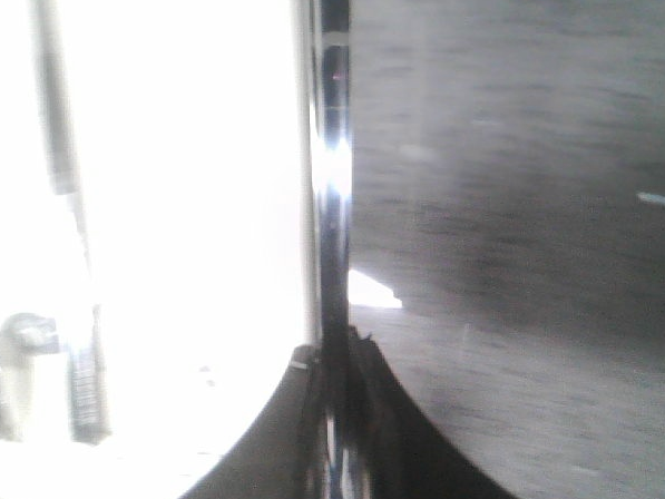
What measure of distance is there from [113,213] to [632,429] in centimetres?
18.5

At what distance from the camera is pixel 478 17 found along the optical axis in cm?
15.9

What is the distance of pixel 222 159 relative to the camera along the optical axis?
18.3cm

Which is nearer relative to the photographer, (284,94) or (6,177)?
(284,94)

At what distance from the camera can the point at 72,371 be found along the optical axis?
0.707ft

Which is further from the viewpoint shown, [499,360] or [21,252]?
[21,252]

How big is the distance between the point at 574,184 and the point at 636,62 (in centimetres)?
3.6

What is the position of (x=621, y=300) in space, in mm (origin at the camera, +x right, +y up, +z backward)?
(85, -15, -164)

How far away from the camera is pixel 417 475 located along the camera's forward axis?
0.228 ft

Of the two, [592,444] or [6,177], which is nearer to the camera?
[592,444]

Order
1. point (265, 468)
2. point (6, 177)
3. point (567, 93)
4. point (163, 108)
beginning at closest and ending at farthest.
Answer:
point (265, 468) → point (567, 93) → point (163, 108) → point (6, 177)

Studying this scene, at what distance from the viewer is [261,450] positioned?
0.076m

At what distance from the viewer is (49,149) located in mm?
198

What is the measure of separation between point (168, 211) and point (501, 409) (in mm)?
130

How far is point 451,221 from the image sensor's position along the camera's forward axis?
172 millimetres

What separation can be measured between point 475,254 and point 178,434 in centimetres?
12.8

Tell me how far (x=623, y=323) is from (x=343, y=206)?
0.104 meters

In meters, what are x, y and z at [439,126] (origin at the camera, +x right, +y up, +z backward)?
(0.033, 0.038, -0.168)

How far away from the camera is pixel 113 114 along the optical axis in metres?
0.190

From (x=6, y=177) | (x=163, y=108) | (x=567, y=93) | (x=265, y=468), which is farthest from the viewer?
(x=6, y=177)

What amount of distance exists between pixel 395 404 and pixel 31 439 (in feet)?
0.652

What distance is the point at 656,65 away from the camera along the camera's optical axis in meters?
0.151

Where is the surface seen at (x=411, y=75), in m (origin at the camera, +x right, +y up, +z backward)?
(0.024, 0.053, -0.167)
